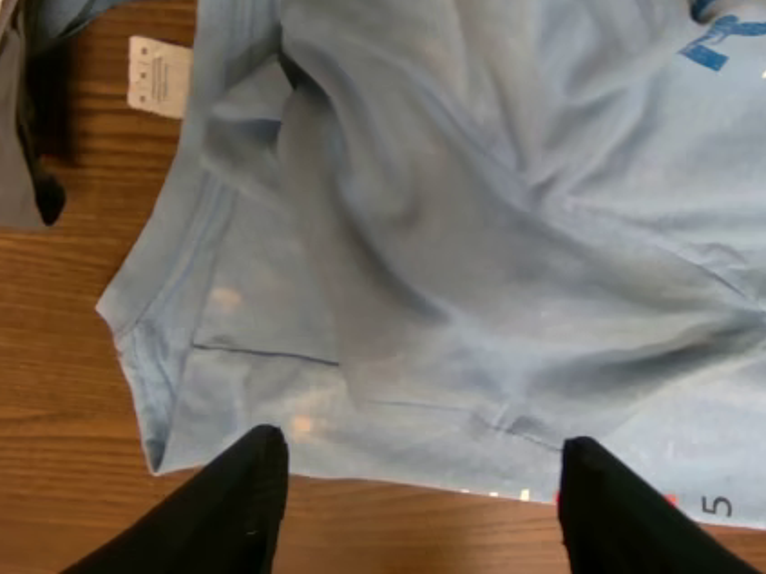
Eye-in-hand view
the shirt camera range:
0.224 m
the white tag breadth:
0.023 m
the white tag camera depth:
0.214 m
